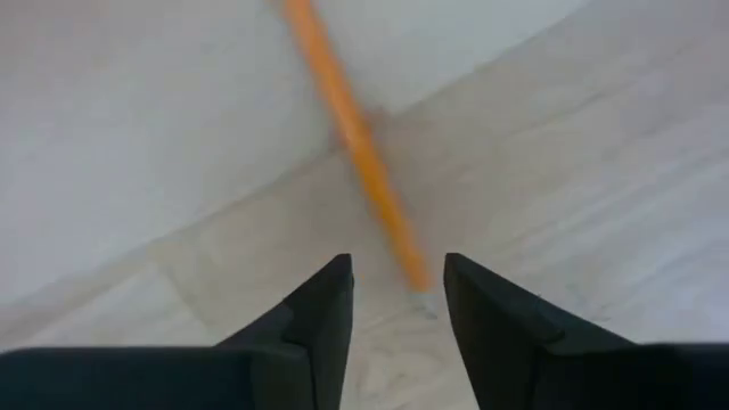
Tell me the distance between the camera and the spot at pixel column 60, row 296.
12.2 centimetres
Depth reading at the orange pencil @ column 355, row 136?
11.3 centimetres
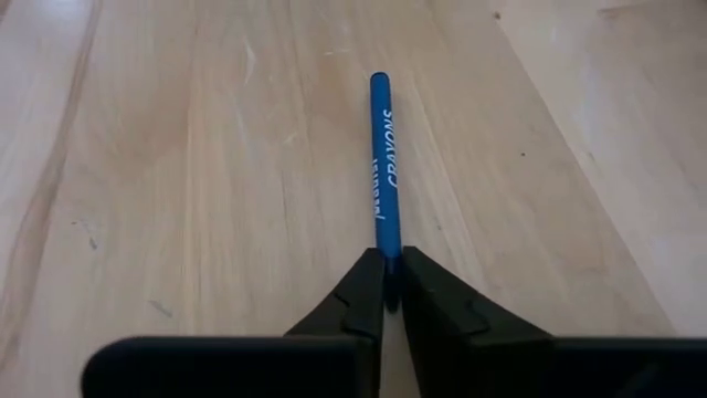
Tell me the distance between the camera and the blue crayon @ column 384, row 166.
11.5 centimetres
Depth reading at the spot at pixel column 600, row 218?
11.5 centimetres
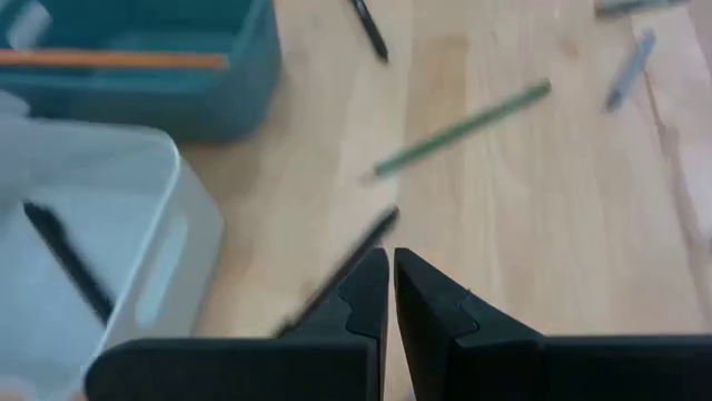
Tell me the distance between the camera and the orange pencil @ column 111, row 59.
27.7 centimetres
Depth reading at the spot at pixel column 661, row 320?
20.8 centimetres
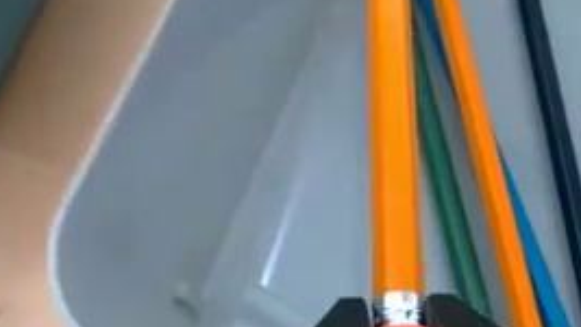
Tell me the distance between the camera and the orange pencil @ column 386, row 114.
10.9 centimetres
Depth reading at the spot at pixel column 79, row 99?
23.5 centimetres
